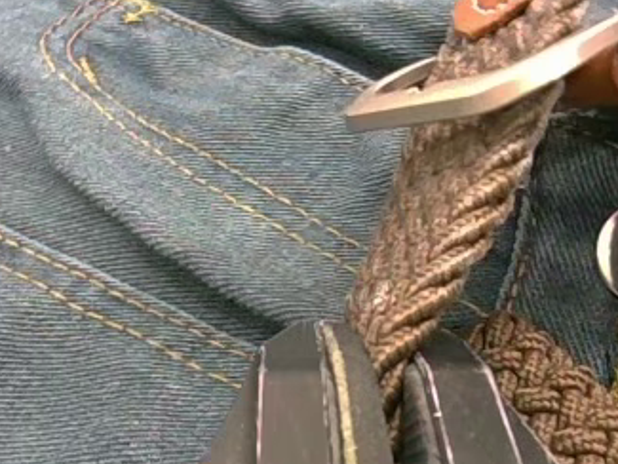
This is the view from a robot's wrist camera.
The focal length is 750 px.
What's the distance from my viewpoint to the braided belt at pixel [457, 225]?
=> Its depth is about 8.1 cm.
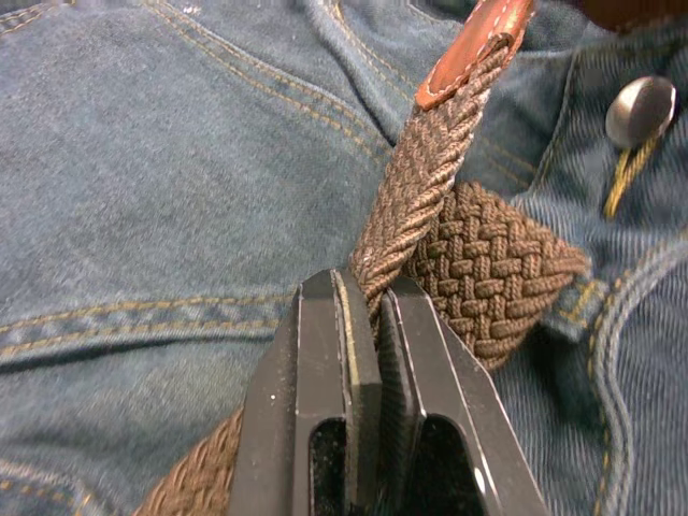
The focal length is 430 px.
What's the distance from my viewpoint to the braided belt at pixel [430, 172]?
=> Its depth is about 8.3 cm.
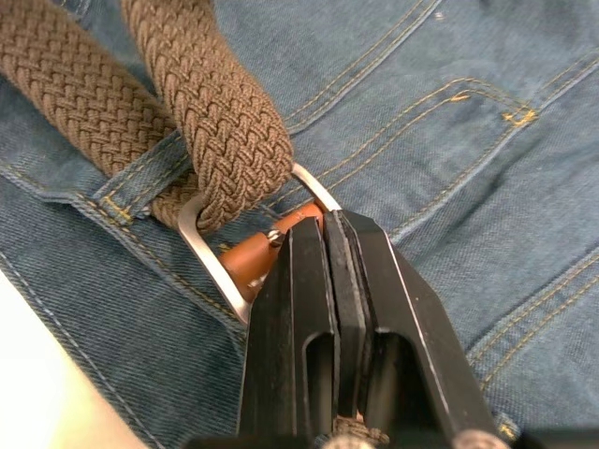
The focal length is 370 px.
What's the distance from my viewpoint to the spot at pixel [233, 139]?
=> Its depth is about 9.9 cm.
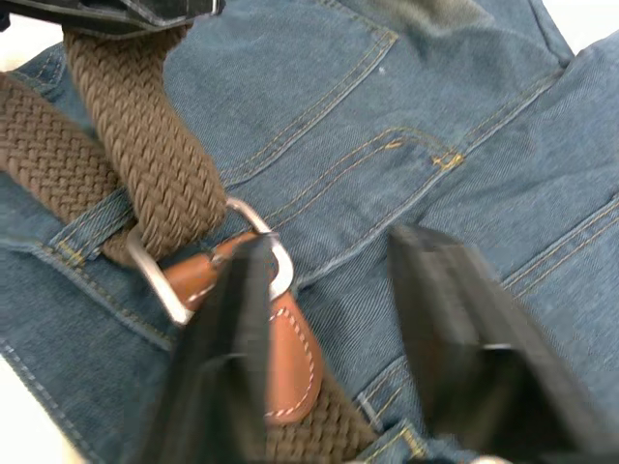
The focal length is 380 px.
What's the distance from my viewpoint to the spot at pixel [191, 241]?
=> Its depth is about 13.4 cm.
